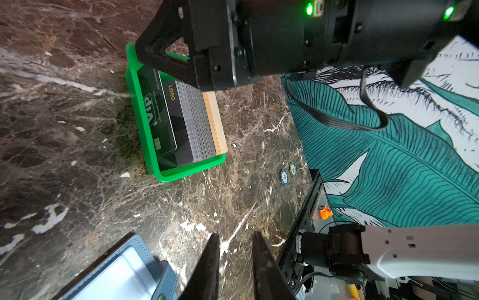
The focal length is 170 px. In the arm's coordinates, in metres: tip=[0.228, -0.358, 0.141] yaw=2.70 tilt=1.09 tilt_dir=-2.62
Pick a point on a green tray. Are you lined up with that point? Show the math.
Green tray: pixel (167, 176)
Where the gripper would land, going straight down: (141, 228)
Error right in the image ~ 0.000 m
Error up in the image ~ 0.045 m
Image right, in the arm's axes = (cos(yaw), sin(yaw)) = (cos(2.70), sin(2.70)) = (-0.904, 0.427)
Image up, in the arm's axes = (-sin(yaw), cos(yaw)) = (-0.427, -0.904)
Move = error right * image right + error up * image up = 0.000 * (-0.904, 0.427) + 0.045 * (-0.427, -0.904) = (-0.019, -0.041) m
New position = tip + move = (0.228, -0.358) + (-0.019, -0.041) = (0.209, -0.399) m
Length of the move = sqrt((-0.019)**2 + (-0.041)**2) = 0.045 m
Lined up (within 0.02 m)? 0.045 >= 0.02, so no
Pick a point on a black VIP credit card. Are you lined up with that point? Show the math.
Black VIP credit card: pixel (152, 79)
Where the gripper would land, going straight down: (141, 228)
Error right in the image ~ -0.027 m, after correcting for the viewing angle (in raw pixels, the point is right of the landing spot)
Error up in the image ~ 0.137 m
Image right, in the arm's axes = (cos(yaw), sin(yaw)) = (cos(2.70), sin(2.70)) = (-0.904, 0.427)
Image up, in the arm's axes = (-sin(yaw), cos(yaw)) = (-0.427, -0.904)
Move = error right * image right + error up * image up = -0.027 * (-0.904, 0.427) + 0.137 * (-0.427, -0.904) = (-0.034, -0.135) m
New position = tip + move = (0.228, -0.358) + (-0.034, -0.135) = (0.194, -0.493) m
Length of the move = sqrt((-0.034)**2 + (-0.135)**2) = 0.139 m
Lined up (within 0.02 m)? 0.139 >= 0.02, so no
